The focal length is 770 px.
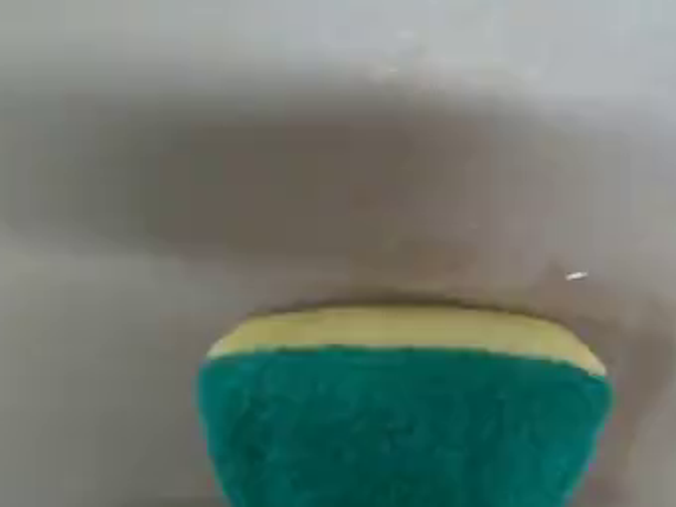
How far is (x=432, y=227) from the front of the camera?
159 mm

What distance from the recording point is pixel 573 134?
15.2cm

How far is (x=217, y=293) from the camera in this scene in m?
0.166

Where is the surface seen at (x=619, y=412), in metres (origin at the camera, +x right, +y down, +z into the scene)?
(0.063, 0.035, 0.163)

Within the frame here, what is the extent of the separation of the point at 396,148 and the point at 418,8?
0.087ft

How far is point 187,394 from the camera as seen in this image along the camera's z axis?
17.1cm

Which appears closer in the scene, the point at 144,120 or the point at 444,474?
the point at 444,474

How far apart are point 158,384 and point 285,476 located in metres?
0.058

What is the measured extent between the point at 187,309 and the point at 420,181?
5.6 cm

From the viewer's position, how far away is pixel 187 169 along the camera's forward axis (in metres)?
0.161

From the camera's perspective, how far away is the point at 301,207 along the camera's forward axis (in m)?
0.161

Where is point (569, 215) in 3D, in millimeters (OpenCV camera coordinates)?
(48, -8, 155)

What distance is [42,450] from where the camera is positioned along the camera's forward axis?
6.97 inches

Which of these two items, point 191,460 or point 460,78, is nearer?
point 460,78

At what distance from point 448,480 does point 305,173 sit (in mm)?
69

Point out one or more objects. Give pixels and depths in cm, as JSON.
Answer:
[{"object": "sponge", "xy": [402, 444], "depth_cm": 12.0}]

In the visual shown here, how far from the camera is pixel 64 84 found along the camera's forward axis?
0.160 metres

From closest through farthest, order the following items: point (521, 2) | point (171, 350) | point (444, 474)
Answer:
point (444, 474) → point (521, 2) → point (171, 350)
